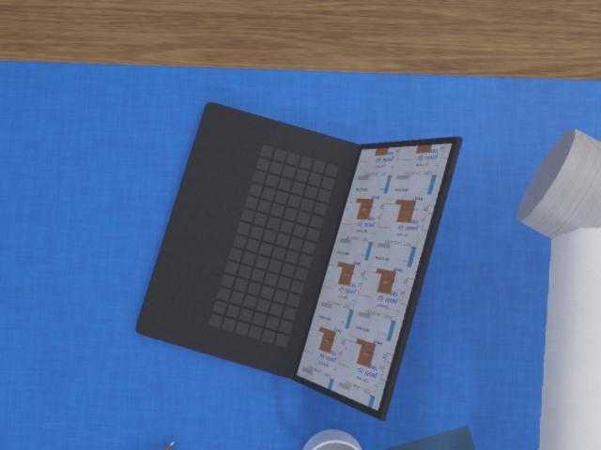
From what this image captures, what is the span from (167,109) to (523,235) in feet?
1.763

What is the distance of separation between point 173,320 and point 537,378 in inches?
20.07

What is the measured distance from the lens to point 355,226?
1.045m

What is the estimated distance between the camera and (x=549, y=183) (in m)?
0.750

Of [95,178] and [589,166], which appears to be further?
[95,178]

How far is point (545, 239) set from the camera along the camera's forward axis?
109.8 centimetres

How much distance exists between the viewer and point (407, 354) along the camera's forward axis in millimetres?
1079

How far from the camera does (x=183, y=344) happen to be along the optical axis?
1068 mm

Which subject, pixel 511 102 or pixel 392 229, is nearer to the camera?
pixel 392 229

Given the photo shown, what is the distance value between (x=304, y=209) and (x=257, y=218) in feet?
0.219

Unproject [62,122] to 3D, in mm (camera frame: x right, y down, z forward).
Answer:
(-341, -147, 1114)

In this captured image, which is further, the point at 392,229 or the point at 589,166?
the point at 392,229

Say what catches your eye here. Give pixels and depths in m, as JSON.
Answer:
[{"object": "laptop", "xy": [300, 252], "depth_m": 1.082}]

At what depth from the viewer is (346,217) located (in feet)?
3.517

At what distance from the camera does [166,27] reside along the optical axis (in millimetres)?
1921

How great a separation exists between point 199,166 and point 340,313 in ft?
0.950

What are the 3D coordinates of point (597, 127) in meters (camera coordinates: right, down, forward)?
(0.426, -0.139, 1.116)

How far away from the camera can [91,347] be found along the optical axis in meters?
1.079
